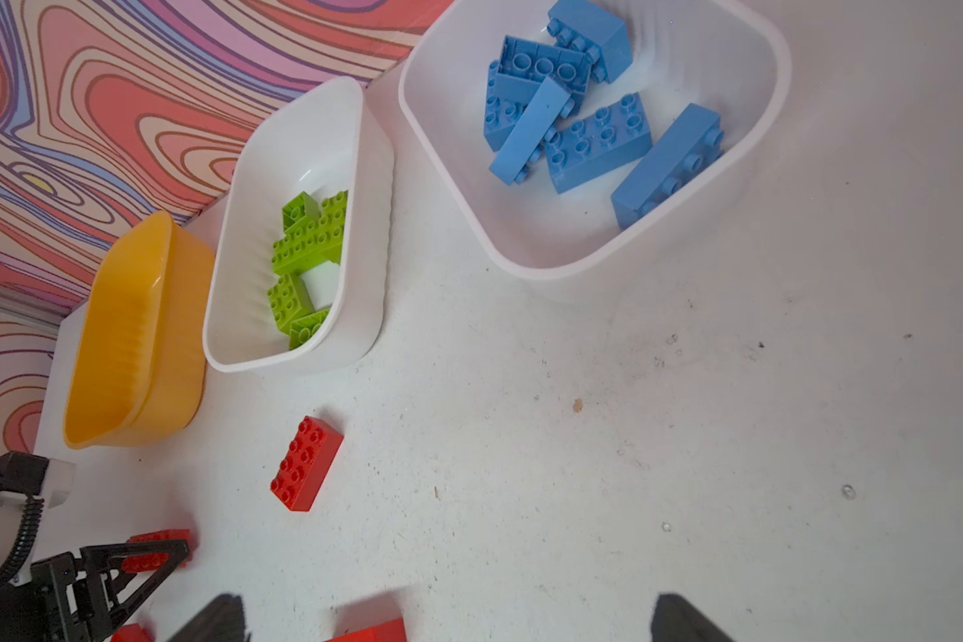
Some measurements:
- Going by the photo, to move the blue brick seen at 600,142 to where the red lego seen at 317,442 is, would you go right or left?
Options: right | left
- left
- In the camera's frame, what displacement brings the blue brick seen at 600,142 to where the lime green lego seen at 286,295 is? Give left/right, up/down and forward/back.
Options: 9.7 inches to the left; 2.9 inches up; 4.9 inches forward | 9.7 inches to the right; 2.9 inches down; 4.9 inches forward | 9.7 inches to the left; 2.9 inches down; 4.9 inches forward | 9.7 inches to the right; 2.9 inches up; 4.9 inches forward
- 9.7 inches to the left; 2.9 inches down; 4.9 inches forward
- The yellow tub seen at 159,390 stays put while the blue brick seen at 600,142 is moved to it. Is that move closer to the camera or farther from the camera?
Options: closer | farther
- farther
